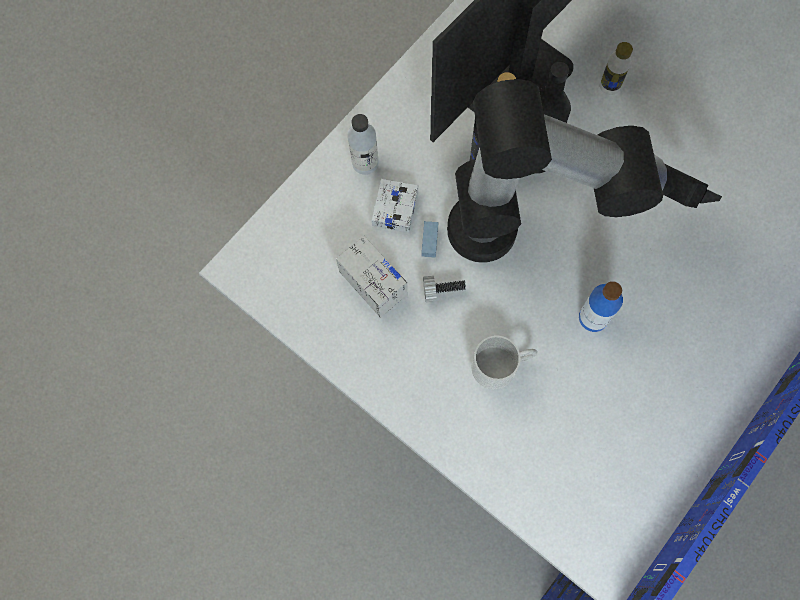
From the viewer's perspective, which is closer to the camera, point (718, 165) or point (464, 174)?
point (464, 174)

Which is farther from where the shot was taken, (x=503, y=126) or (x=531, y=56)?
(x=531, y=56)

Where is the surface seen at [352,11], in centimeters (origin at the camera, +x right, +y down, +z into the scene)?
(-15.9, -96.7, 278.7)

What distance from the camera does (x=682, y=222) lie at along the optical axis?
159.5 cm

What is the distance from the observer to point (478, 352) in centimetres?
150.5

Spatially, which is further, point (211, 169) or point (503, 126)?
point (211, 169)

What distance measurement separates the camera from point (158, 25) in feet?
9.14

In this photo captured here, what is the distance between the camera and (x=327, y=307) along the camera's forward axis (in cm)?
155.8

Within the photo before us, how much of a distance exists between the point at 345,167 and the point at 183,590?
128.8cm

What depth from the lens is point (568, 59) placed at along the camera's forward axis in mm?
1700

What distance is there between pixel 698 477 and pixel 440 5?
1903mm

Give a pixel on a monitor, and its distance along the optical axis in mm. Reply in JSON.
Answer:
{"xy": [489, 52], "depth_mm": 1478}

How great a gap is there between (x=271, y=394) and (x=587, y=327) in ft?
3.77

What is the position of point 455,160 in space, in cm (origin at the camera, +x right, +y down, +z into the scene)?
(11.0, -27.6, 164.6)

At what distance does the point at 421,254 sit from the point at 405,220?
0.07 metres

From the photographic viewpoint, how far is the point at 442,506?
7.504ft

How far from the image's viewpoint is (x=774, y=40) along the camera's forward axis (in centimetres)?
171.4

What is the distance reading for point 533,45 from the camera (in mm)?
1560
